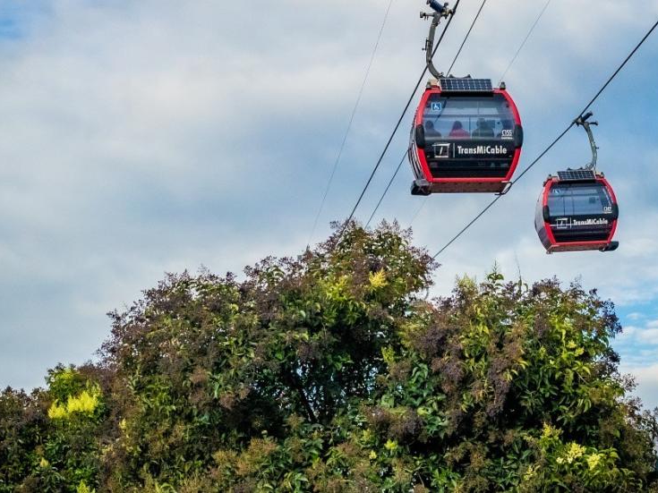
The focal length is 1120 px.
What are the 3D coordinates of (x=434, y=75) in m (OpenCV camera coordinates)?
(1.74, -2.81, 18.42)

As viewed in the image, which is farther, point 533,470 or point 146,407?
point 146,407

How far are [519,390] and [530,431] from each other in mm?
623

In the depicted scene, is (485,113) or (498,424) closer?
(498,424)

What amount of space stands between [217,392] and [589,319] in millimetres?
5634

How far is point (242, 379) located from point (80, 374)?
12.8 meters

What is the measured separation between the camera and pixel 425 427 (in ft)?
51.3

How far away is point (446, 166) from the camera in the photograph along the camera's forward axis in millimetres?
18281

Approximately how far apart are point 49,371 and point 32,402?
2583 mm

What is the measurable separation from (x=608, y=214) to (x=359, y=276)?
7.36m

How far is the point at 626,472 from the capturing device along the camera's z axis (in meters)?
15.0

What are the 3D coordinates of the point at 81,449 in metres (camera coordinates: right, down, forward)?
(-5.49, 4.51, 24.92)

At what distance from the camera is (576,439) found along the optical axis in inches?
614

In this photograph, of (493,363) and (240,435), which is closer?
(493,363)

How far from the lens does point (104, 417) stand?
25.6 metres

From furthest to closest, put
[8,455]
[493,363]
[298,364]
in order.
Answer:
[8,455] > [298,364] > [493,363]

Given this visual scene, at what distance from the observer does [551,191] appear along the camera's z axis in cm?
2282

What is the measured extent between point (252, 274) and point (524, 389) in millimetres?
5465

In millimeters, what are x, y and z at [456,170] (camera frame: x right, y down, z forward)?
(2089, -1250, 18389)

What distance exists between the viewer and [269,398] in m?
18.0

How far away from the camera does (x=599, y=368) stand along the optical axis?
15.8 metres

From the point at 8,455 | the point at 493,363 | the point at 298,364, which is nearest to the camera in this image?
the point at 493,363

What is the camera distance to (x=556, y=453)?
588 inches
